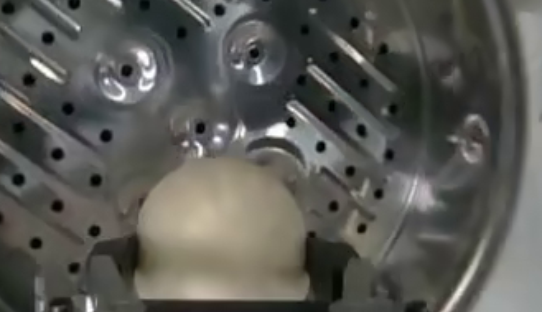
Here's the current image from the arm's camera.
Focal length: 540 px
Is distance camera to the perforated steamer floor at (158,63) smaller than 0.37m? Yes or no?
Yes
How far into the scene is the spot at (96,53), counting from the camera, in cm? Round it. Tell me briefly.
The spot at (96,53) lies at roughly 28cm from the camera.
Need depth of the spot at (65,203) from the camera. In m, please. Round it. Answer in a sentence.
Looking through the camera, the spot at (65,203) is about 0.28m away.
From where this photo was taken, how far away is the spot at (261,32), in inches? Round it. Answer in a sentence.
The distance from the camera to the spot at (261,32) is 12in.
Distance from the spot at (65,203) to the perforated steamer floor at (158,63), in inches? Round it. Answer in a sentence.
The vector from the perforated steamer floor at (158,63) to the spot at (65,203) has a length of 4in.
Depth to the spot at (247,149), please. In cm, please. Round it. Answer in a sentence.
Looking through the camera, the spot at (247,149) is about 31cm away.
